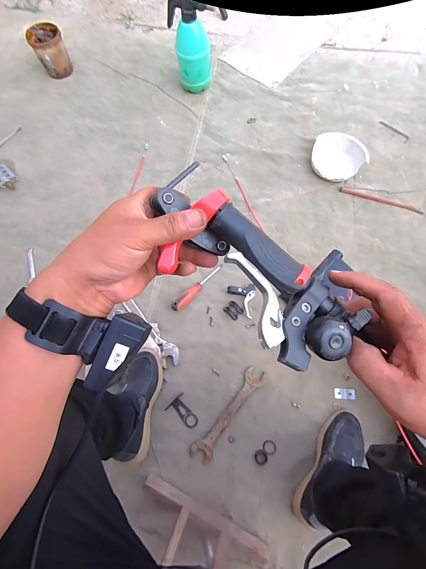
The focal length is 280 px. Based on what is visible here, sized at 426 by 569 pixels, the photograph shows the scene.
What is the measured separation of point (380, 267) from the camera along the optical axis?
2.852 feet

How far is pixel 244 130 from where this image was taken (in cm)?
102.2

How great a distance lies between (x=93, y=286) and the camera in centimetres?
23.6

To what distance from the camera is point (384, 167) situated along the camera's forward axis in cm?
98.2

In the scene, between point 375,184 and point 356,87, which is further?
point 356,87

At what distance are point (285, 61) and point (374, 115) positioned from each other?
424mm

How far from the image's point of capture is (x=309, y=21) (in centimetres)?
123.0

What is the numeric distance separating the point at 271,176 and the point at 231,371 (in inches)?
26.23

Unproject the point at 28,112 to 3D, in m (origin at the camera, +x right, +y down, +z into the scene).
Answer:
(-0.668, -0.621, 1.003)

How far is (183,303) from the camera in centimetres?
81.2

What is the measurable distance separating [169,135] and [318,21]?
91.0 cm

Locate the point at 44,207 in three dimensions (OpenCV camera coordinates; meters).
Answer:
(-0.547, -0.251, 0.900)

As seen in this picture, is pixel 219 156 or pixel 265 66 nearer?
pixel 219 156

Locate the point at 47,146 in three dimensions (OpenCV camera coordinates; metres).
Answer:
(-0.587, -0.488, 0.980)

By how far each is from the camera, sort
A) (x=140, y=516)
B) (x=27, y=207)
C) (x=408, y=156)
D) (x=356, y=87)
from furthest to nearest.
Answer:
(x=356, y=87) > (x=408, y=156) > (x=27, y=207) > (x=140, y=516)

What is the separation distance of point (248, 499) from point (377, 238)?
0.830 m

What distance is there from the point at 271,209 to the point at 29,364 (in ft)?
2.783

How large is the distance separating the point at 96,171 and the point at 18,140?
29.5 centimetres

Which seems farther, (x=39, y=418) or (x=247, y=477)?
(x=247, y=477)

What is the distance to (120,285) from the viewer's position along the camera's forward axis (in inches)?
9.72

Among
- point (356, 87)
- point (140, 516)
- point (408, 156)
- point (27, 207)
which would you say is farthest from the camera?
point (356, 87)

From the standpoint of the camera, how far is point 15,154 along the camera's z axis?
3.098ft

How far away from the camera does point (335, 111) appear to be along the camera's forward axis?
1.063 meters
